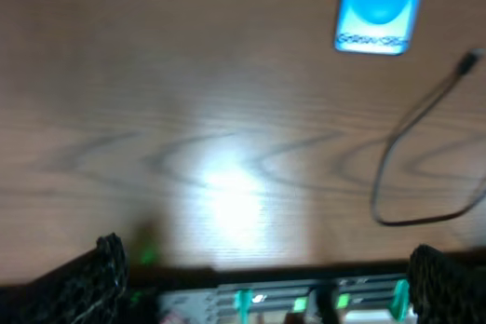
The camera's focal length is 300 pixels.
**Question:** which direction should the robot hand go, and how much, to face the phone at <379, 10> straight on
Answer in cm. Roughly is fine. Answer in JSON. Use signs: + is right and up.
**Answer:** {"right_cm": 11, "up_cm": 7}

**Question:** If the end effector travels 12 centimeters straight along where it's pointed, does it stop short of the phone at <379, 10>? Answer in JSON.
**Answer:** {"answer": true}

